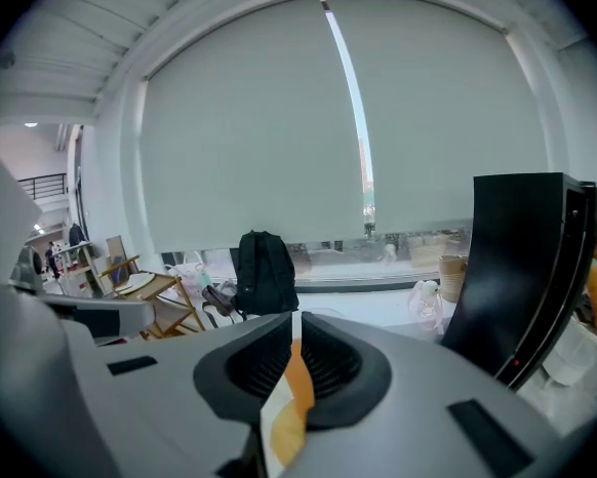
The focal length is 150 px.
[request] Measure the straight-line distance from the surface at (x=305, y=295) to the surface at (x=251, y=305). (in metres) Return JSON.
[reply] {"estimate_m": 0.343}
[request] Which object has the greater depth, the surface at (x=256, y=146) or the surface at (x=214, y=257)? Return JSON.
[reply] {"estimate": "surface at (x=214, y=257)"}
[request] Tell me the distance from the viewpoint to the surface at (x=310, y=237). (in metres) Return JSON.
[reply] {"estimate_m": 0.824}
